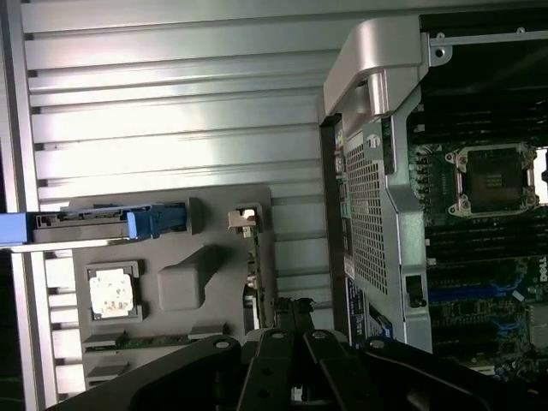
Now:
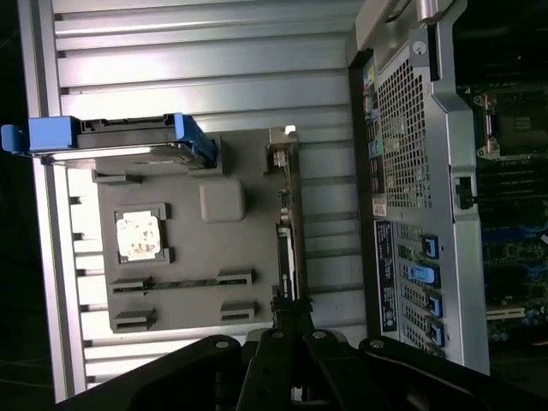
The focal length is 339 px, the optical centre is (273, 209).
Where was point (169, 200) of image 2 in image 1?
[143, 256]
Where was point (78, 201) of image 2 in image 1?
[53, 255]
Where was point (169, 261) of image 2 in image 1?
[142, 318]
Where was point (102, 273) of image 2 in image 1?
[77, 326]
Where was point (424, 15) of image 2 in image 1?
[377, 111]
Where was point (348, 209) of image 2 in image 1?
[320, 263]
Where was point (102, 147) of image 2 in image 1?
[57, 242]
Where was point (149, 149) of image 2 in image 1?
[105, 242]
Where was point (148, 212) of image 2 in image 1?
[121, 270]
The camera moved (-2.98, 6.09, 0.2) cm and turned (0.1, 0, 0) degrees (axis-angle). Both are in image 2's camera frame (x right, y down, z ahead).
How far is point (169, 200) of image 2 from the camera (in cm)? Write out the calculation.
In image 1: (143, 256)
Lens distortion: small
Corrected for the turn = (143, 256) rotated by (-0.1, 0, 0) degrees = (143, 257)
Disparity in y = 257 − 200 = 57 px
Pixels from centre = 257 − 209 = 48 px
Depth = (focal length × move down − pixels from centre × move ahead) / disparity = (339 × 6.09 − 48 × 0.2) / 57 = (2064.51 − 9.6) / 57 = 2054.91 / 57 = 36.1 cm
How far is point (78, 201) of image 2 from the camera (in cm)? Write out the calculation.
In image 1: (53, 255)
Lens distortion: small
Corrected for the turn = (53, 255) rotated by (-0.1, 0, 0) degrees = (53, 256)
Disparity in y = 256 − 201 = 55 px
Pixels from centre = 256 − 209 = 47 px
Depth = (focal length × move down − pixels from centre × move ahead) / disparity = (339 × 6.09 − 47 × 0.2) / 55 = (2064.51 − 9.4) / 55 = 2055.11 / 55 = 37.4 cm
